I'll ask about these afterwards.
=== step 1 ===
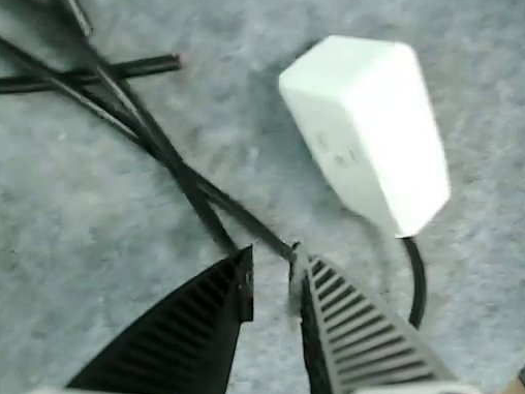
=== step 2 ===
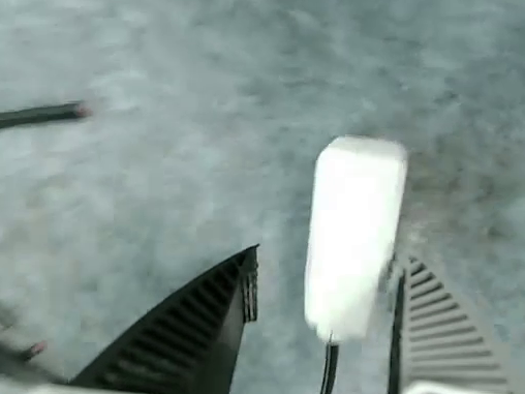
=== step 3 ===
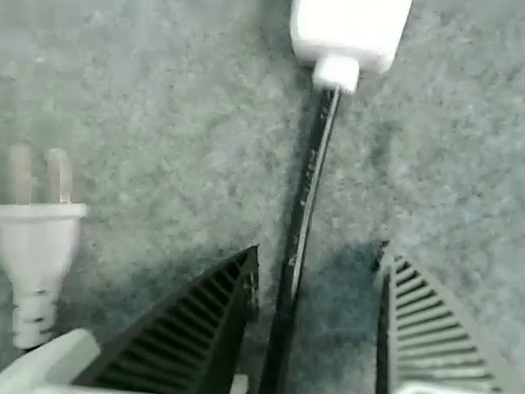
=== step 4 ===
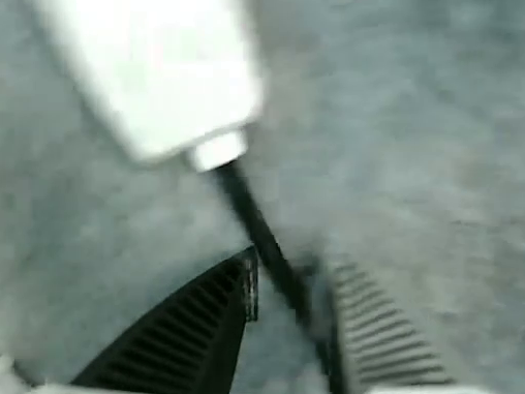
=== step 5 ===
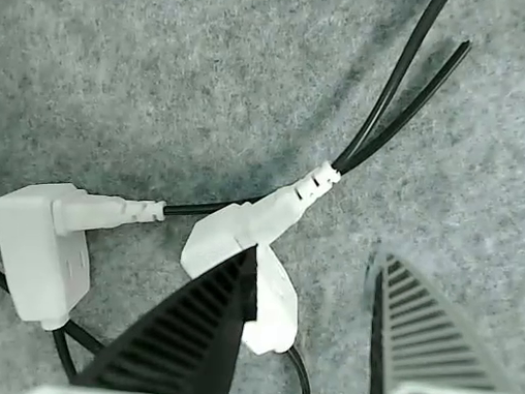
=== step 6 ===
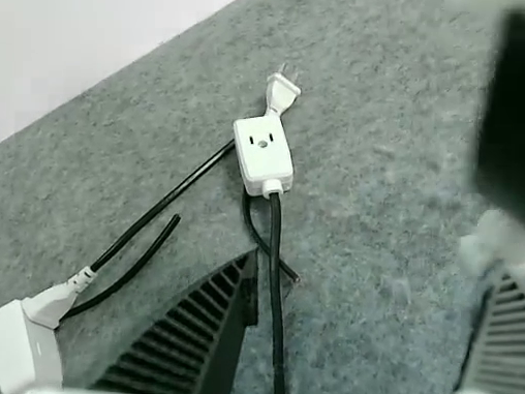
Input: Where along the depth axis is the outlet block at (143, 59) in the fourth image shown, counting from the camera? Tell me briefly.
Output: 0.096 metres.
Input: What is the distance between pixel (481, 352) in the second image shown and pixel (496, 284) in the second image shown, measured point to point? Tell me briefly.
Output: Roughly 0.068 metres.
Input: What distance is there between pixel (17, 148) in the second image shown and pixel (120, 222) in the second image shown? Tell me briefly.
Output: About 0.038 metres, straight-line.
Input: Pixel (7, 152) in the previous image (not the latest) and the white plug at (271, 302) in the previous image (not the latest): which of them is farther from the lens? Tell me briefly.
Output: That would be pixel (7, 152) in the previous image (not the latest).
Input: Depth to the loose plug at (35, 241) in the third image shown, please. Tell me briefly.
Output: Maybe 0.123 metres.
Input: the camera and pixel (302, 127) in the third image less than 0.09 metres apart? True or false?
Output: False.
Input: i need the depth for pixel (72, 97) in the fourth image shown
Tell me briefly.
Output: About 0.104 metres.
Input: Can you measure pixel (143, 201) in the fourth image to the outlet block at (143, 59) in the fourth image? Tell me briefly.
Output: That's roughly 0.032 metres.
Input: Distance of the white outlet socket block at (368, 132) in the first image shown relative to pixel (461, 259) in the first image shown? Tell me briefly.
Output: They're about 0.088 metres apart.
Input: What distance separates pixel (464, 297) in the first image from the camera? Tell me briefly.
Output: Maybe 0.173 metres.
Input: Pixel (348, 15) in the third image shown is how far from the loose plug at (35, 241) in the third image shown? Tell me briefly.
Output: It comes to 0.099 metres.
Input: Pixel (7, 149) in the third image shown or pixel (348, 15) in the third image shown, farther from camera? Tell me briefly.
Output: The more distant is pixel (7, 149) in the third image shown.
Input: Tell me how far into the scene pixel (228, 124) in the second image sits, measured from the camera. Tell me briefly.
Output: Maybe 0.135 metres.
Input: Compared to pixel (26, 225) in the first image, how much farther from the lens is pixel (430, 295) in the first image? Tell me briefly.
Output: About 0.030 metres further away.
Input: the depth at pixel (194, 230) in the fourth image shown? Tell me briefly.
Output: The camera is 0.111 metres from pixel (194, 230) in the fourth image shown.
